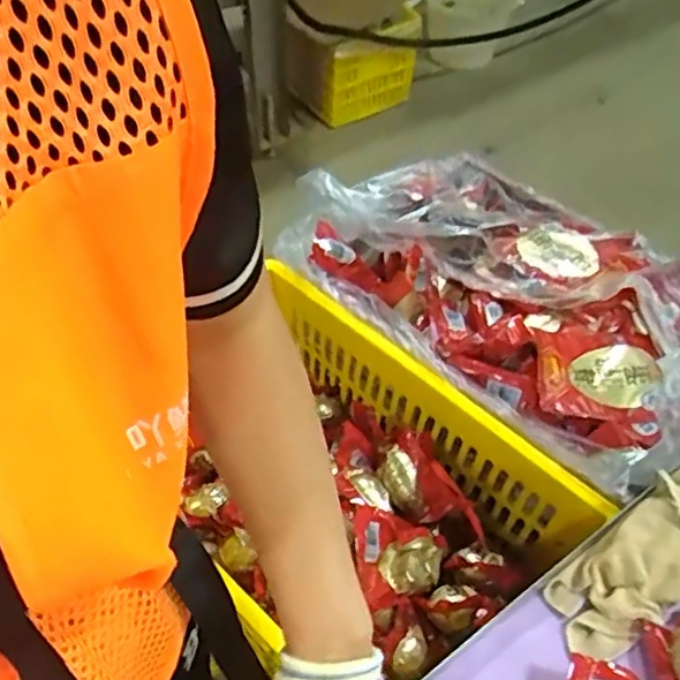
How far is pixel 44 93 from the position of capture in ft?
0.68

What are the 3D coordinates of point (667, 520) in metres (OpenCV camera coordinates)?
(0.251, 0.141, 0.538)

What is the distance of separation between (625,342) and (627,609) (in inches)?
11.45

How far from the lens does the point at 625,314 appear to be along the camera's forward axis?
734mm

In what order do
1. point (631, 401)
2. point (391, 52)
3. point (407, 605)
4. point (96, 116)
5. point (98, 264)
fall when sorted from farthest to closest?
point (391, 52) > point (631, 401) > point (407, 605) > point (98, 264) > point (96, 116)

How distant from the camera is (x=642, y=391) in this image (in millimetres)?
676

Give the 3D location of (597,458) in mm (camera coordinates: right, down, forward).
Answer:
(224, 107, 618)

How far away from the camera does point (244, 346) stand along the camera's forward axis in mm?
382

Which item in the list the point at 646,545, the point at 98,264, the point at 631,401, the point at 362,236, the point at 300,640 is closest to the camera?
the point at 98,264

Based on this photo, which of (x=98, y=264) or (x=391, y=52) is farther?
(x=391, y=52)

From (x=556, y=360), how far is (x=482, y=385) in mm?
72

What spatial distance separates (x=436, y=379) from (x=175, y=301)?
46.6 cm

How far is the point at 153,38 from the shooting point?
0.21 metres

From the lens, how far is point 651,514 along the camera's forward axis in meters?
0.54

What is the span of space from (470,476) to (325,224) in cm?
30.5

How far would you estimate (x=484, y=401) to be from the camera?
0.67 m

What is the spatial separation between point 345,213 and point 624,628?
1.592 feet

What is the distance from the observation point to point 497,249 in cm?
78.4

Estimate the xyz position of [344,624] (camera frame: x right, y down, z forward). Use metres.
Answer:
(0.003, 0.163, 0.377)

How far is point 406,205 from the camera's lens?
2.649 feet

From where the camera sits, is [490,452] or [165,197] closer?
[165,197]

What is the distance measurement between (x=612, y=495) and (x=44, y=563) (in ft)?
1.69
